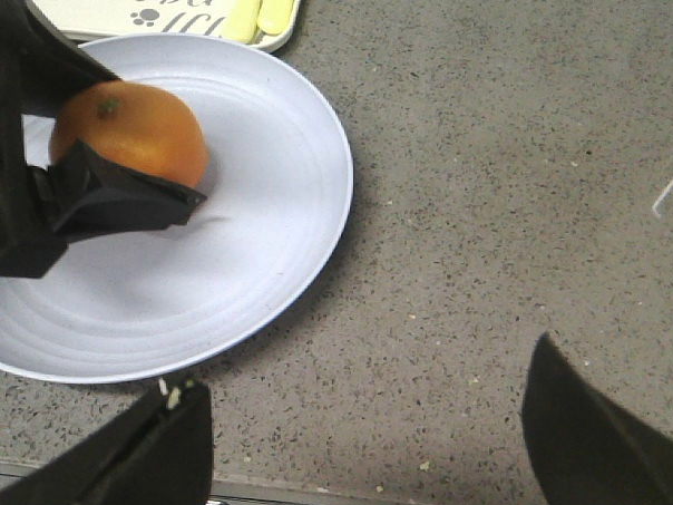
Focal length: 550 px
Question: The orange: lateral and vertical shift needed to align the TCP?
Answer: Left by 105mm / up by 35mm.

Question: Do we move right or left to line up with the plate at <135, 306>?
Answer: Left.

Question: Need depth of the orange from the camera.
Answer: 262mm.

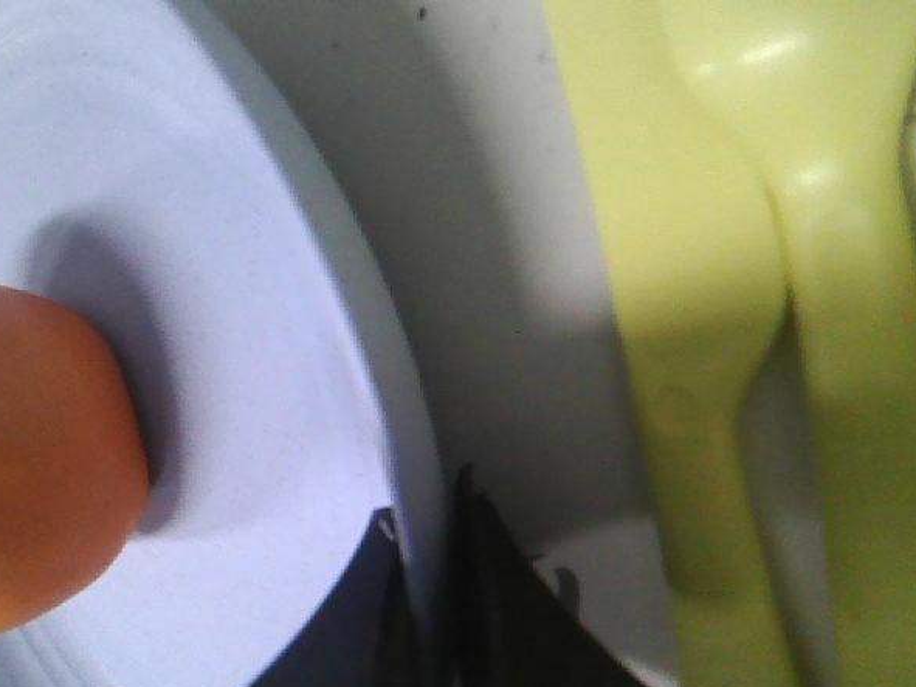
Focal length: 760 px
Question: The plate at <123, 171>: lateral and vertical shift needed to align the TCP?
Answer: Left by 61mm / up by 52mm.

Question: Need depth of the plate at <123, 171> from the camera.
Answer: 149mm.

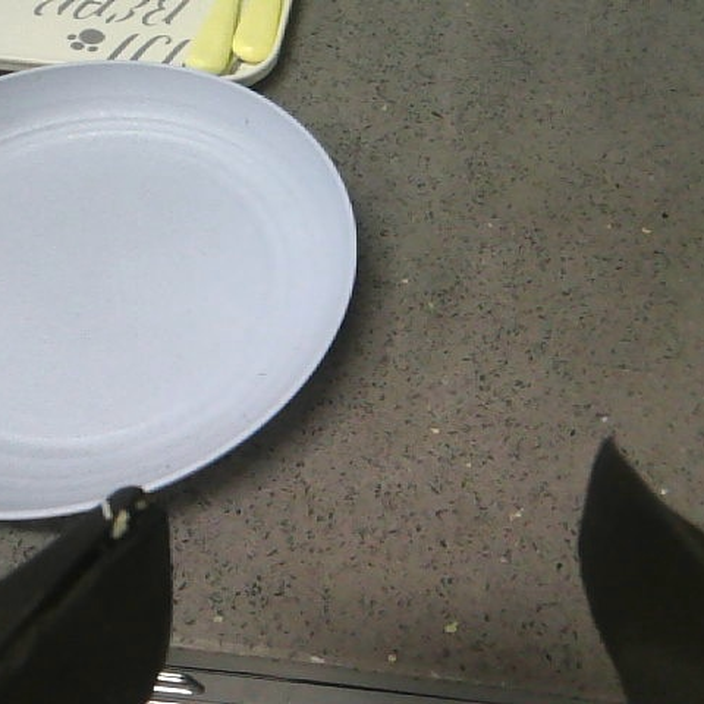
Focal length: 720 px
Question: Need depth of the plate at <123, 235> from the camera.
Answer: 335mm.

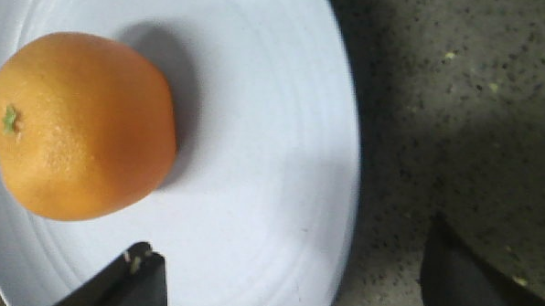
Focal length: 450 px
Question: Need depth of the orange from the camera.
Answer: 154mm.

